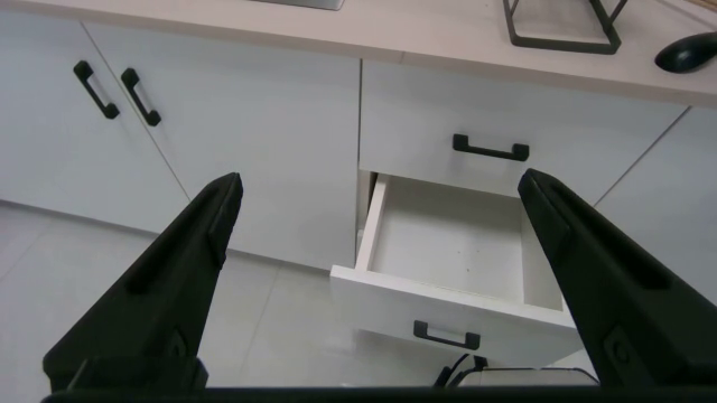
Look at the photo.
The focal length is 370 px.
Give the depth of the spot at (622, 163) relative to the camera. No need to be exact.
Roughly 0.48 meters from the viewpoint.

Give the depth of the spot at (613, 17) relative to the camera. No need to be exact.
Roughly 0.43 meters from the viewpoint.

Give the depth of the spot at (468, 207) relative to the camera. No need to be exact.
Roughly 0.77 meters from the viewpoint.

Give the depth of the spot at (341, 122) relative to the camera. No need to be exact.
Roughly 0.53 meters from the viewpoint.

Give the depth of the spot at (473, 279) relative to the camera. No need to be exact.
Roughly 0.68 meters from the viewpoint.

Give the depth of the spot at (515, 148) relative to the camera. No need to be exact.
Roughly 0.49 meters from the viewpoint.

